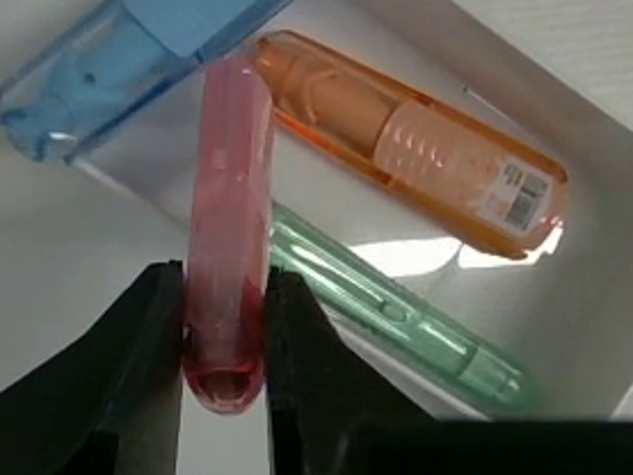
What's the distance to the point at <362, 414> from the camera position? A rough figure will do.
The point at <362, 414> sits 86 millimeters from the camera.
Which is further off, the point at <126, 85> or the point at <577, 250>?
Given the point at <126, 85> and the point at <577, 250>, the farther one from the lens is the point at <577, 250>.
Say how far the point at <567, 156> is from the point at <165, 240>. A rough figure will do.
Taking depth into account, the point at <567, 156> and the point at <165, 240> are 100 millimeters apart.
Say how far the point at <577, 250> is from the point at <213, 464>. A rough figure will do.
The point at <577, 250> and the point at <213, 464> sit about 105 millimeters from each other.
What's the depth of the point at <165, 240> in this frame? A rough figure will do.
The point at <165, 240> lies at roughly 216 millimeters from the camera.
